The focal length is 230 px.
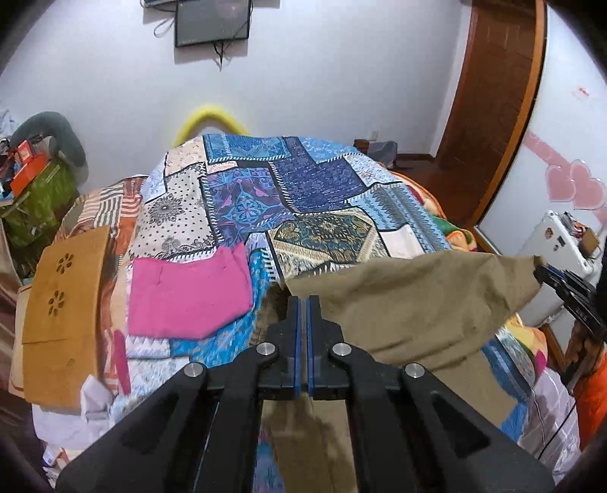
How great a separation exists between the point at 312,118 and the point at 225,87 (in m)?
0.628

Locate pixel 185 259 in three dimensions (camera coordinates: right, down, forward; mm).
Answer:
(-255, 33, 454)

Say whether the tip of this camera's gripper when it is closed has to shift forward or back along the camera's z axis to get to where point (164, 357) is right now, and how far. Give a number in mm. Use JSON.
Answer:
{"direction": "forward", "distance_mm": 171}

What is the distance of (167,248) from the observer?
0.449 m

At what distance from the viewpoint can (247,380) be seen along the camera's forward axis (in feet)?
0.214

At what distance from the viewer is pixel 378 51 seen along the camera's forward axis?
1159 millimetres

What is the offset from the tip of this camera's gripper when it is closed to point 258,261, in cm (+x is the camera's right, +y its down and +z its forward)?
(-7.9, -0.7, 26.5)

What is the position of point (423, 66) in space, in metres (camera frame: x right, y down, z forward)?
(0.994, -1.484, 1.320)

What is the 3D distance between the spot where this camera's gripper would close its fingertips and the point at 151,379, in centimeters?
31.9

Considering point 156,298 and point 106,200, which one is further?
point 106,200

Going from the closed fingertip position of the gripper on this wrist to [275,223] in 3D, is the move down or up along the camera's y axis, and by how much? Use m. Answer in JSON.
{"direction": "up", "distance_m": 0.076}

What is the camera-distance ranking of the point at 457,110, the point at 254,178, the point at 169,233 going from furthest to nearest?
the point at 457,110 > the point at 254,178 > the point at 169,233

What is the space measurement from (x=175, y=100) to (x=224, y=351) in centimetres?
132.9

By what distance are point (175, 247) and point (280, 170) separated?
0.354 metres

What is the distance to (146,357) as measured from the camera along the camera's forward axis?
11.11 inches

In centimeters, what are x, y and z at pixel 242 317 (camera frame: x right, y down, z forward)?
(-9.7, 11.5, 34.4)

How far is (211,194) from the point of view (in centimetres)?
55.7

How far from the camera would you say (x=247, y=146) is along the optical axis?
65.9 centimetres

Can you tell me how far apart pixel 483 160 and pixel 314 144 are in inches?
68.56

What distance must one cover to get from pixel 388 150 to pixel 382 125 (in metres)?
0.304

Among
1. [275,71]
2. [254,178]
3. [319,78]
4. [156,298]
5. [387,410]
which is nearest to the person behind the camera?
[387,410]

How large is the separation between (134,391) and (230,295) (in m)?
0.232

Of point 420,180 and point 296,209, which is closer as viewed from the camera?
point 296,209

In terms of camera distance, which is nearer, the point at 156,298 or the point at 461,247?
the point at 156,298

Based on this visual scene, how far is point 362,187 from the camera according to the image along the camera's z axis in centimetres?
58.5

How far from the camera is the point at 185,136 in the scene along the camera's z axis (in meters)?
1.163

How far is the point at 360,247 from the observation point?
437 mm
